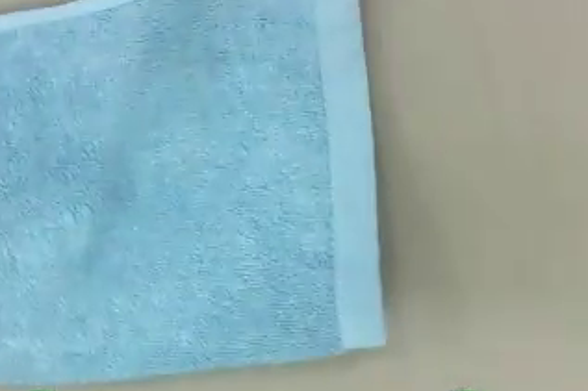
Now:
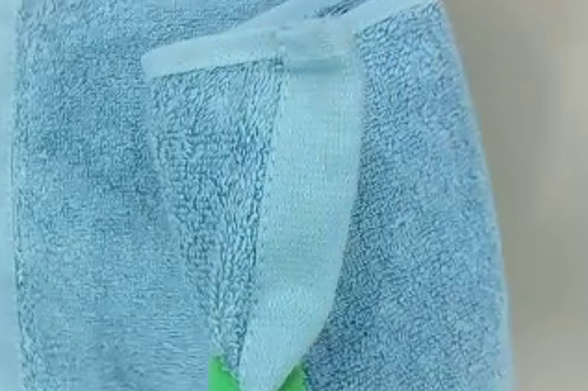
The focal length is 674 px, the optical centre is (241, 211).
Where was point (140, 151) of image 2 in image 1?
out of view
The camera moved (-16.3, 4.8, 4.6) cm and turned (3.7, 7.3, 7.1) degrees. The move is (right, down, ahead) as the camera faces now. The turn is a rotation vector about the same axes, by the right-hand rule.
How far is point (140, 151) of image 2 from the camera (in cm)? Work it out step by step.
Match in image 1: out of view, so can't triangulate
Depth ≈ 22.8 cm
